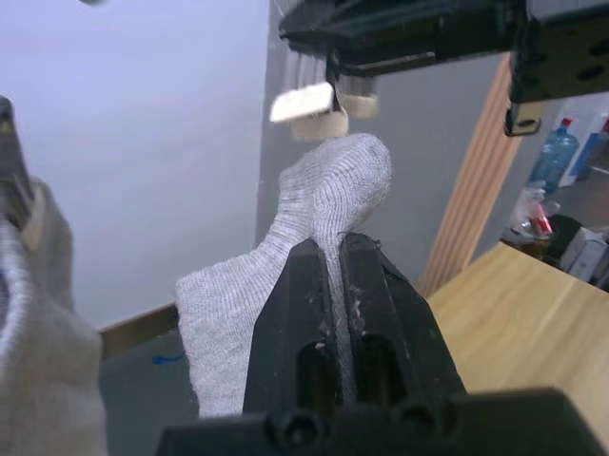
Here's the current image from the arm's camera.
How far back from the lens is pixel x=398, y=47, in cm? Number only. 12.3
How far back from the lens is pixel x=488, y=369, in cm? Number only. 36.9
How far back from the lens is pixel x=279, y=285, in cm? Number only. 8.2
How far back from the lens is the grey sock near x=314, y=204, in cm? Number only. 11.3
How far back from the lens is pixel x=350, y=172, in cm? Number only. 11.0
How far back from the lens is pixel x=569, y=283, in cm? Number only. 49.0
